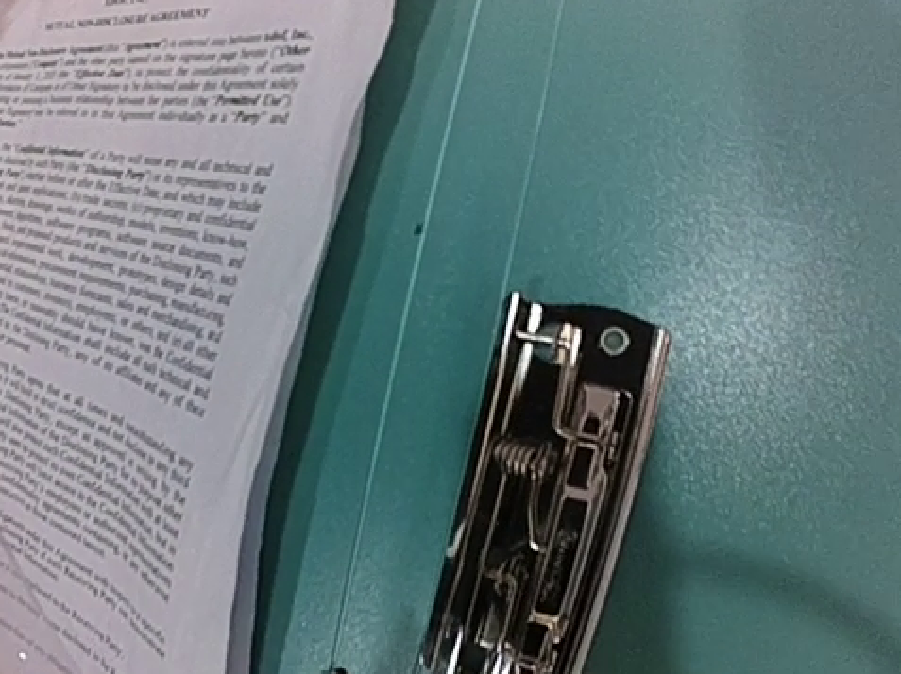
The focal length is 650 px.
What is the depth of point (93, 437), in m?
0.161
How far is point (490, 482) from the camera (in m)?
0.125
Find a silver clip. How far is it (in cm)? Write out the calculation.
Position in the image: (550, 533)
Edge pixels: (457, 515), (618, 556)
Span in pixels = √((618 − 457)² + (556 − 515)²) = 166 px
True span ≈ 3.3 cm
Depth = focal length × true span ÷ span in pixels = 650 × 3.3 ÷ 166 = 12.9 cm
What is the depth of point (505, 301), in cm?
12.9
